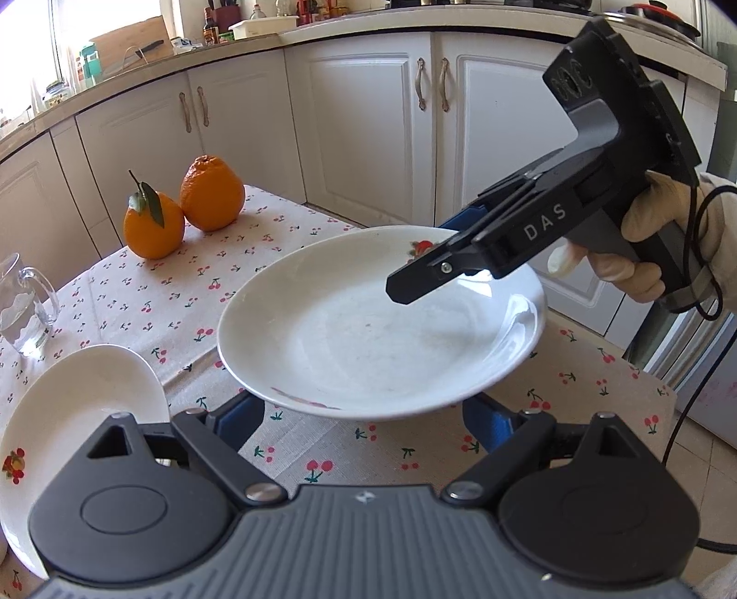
Operator: Does pixel (263, 259) or pixel (302, 64) sit farther from the camera? Reply in plain English.
Robot: Pixel (302, 64) is more distant.
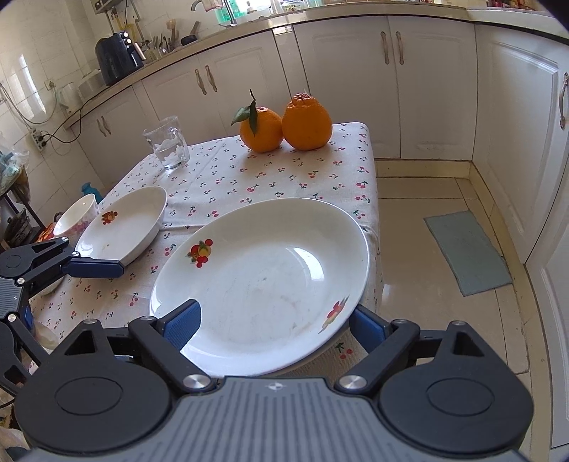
Operator: Does pixel (185, 223) or pixel (422, 150) sit farther from the camera? Reply in plain English.
Robot: Pixel (422, 150) is more distant.
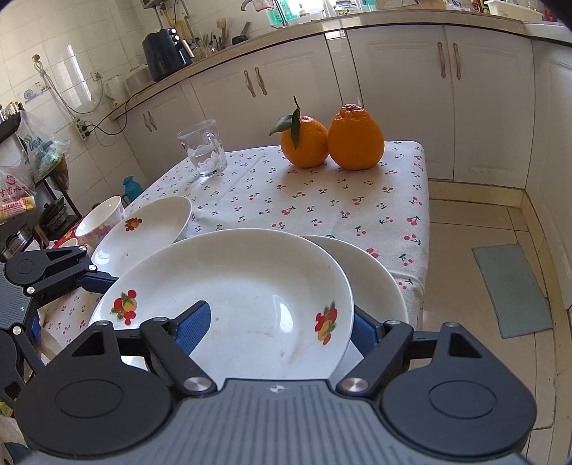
Operator: Does pixel (270, 342) or pixel (150, 298) sit farther from the camera? Reply in plain English.
Robot: Pixel (150, 298) is more distant.
